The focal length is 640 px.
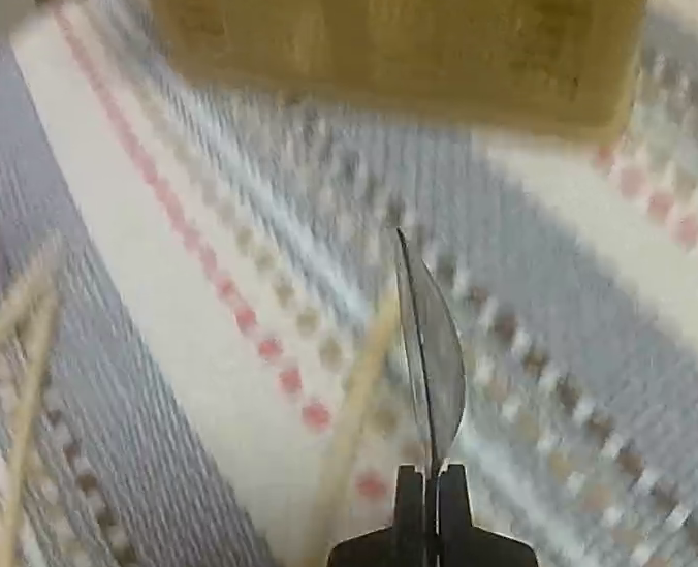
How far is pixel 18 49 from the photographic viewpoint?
30.4cm

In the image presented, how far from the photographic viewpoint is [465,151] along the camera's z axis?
210mm

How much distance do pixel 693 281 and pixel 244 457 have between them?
14.2 centimetres

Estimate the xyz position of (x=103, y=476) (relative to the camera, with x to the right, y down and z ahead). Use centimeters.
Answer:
(-7.4, 5.5, 17.3)

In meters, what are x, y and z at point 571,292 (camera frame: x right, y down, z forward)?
(0.065, 0.002, 0.178)

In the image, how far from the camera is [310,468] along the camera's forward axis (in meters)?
0.165

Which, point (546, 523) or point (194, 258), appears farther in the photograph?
point (194, 258)

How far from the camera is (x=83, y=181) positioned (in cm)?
23.6

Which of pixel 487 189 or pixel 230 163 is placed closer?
pixel 487 189

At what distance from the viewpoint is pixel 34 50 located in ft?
0.980

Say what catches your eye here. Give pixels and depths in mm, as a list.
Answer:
- metal spoon [432, 347]: 176 mm

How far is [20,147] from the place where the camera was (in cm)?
25.8

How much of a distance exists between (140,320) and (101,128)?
0.332 feet

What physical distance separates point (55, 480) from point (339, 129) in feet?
0.498

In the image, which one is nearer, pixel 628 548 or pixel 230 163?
pixel 628 548

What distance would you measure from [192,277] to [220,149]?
55mm

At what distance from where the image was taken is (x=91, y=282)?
8.27 inches

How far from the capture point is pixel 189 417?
178mm
